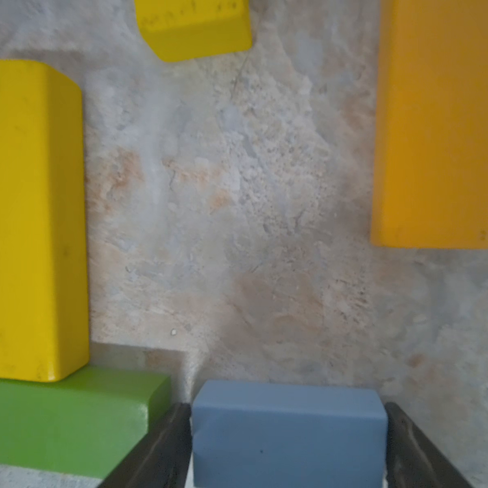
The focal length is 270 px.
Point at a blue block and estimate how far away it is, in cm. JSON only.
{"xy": [282, 436], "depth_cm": 8.2}
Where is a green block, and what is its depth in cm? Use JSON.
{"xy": [68, 425], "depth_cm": 9.2}
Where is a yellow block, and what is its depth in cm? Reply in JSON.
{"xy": [19, 112], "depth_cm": 8.1}
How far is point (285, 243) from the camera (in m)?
0.094
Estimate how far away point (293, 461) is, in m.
0.083
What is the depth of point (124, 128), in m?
0.094
